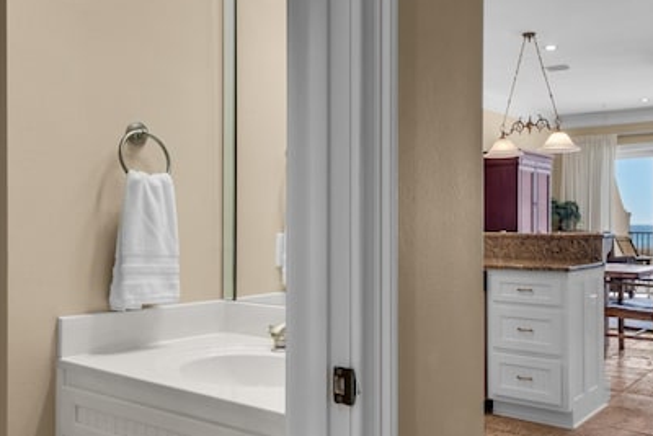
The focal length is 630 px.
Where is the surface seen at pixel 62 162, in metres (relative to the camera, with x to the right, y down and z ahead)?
(-0.74, -0.16, 1.84)

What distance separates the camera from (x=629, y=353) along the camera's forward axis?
202 inches

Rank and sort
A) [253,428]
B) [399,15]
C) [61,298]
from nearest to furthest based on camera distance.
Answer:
[399,15], [253,428], [61,298]

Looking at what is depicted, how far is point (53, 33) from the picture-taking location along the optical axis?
71.7 inches

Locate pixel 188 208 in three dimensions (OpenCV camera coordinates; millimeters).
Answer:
(-461, -33, 2155)

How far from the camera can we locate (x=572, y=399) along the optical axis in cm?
326

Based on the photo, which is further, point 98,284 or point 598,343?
point 598,343

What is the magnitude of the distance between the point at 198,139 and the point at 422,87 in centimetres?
118

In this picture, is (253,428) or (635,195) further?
(635,195)

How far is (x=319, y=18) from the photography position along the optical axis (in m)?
1.05

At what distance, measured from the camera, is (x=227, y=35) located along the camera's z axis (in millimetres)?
2247

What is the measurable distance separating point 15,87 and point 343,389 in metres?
1.29

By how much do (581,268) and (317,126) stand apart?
9.18 ft

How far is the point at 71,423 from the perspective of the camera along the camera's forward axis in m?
1.76

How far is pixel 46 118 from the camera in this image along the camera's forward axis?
180cm

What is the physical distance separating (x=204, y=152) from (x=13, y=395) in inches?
36.8

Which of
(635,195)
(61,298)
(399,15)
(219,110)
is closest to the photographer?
(399,15)

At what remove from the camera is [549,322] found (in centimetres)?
332

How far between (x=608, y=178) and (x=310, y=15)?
8.76m

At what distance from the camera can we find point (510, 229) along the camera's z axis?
706cm

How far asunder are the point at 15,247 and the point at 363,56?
120 cm

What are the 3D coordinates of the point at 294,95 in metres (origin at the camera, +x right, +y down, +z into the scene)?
(-0.05, -0.21, 1.08)
